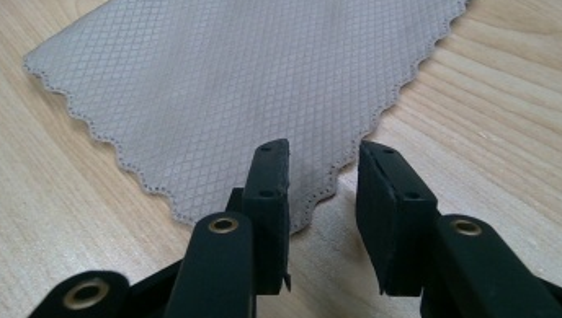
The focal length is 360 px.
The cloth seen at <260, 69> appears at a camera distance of 141 mm.
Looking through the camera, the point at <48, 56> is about 148 mm away.
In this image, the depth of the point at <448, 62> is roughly 137 mm.
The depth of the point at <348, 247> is 105 mm.
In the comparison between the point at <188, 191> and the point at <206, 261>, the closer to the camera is the point at <206, 261>.
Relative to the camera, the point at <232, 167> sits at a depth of 108 mm.
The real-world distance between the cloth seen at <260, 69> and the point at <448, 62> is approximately 74 mm.
